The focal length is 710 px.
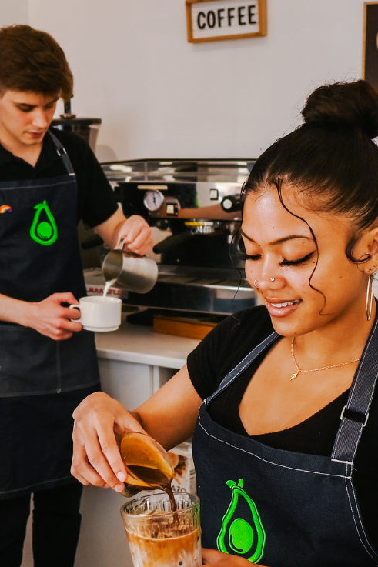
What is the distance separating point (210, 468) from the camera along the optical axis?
3.83 ft

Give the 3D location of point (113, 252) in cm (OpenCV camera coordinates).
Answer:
(-22, -9, 205)

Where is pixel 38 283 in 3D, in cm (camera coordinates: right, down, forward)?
(-43, 0, 202)

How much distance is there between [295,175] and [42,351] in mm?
1203

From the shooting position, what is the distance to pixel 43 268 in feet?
6.65

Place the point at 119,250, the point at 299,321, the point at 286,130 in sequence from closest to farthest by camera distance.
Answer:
the point at 299,321 < the point at 119,250 < the point at 286,130

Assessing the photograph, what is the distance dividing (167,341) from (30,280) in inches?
18.4

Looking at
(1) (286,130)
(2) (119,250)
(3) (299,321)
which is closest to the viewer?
(3) (299,321)

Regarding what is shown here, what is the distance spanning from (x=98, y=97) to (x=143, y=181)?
0.84 metres

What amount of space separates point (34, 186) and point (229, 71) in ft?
3.21

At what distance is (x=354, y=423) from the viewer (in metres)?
1.01

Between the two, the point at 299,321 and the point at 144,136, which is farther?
the point at 144,136

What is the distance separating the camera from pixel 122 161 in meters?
2.47

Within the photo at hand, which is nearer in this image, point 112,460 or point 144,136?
point 112,460

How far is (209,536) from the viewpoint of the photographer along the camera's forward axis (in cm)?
116

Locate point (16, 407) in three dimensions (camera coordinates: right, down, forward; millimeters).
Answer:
(-487, 350, 2022)

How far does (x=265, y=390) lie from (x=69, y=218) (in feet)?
3.60

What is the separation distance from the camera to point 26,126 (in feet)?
6.30

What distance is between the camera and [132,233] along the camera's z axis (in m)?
2.03

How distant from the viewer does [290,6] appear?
242 centimetres

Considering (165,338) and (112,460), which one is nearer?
(112,460)

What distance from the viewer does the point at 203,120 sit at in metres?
2.69

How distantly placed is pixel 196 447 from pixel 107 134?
1959 mm
